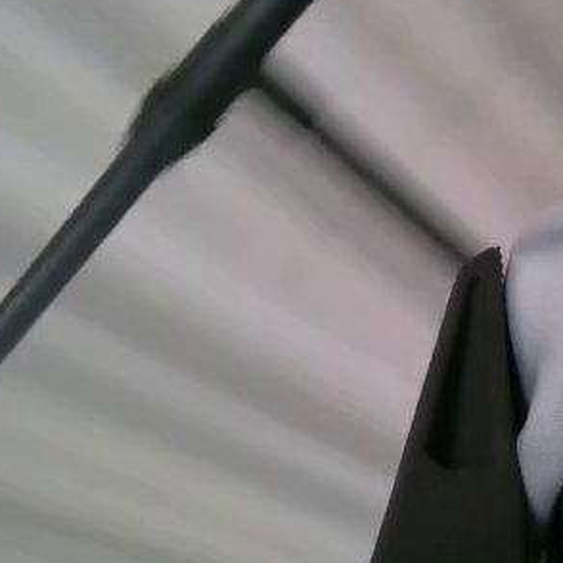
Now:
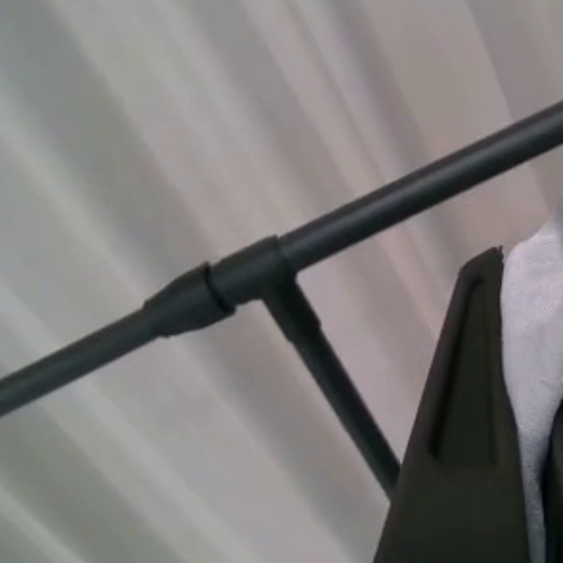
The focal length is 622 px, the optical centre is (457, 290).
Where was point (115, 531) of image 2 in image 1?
[254, 377]
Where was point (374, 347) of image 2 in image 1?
[432, 142]
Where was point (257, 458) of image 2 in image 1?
[353, 283]
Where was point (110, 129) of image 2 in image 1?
out of view
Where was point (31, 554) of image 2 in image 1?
[193, 412]
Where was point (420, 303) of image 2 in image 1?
[466, 80]
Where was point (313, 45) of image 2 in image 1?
out of view
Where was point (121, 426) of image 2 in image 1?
[219, 285]
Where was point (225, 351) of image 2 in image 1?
[285, 188]
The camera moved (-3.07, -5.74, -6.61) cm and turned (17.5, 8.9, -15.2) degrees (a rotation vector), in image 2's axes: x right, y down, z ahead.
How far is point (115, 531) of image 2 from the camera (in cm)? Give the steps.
Same point in image 1: (254, 377)
Lens distortion: too large to triangulate
Estimated depth: about 110.1 cm
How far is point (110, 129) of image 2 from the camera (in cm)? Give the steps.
Same point in image 1: out of view, so can't triangulate
Estimated depth: about 86.0 cm
